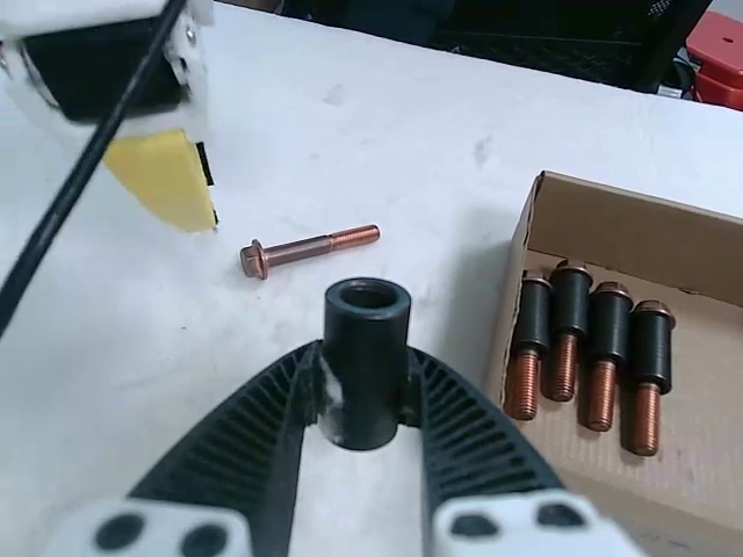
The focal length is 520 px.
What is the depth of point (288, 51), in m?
0.406
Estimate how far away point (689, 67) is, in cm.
63.3
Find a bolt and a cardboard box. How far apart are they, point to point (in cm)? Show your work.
Bolt: at (571, 279), depth ≈ 25.1 cm
Cardboard box: at (682, 244), depth ≈ 25.6 cm
Difference across the image ≈ 5.8 cm
Depth difference = 25.6 − 25.1 = 0.5 cm
Total distance = √(difference across the image² + depth difference²) = √(5.8² + 0.5²) = 5.8 cm
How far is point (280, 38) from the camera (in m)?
0.418
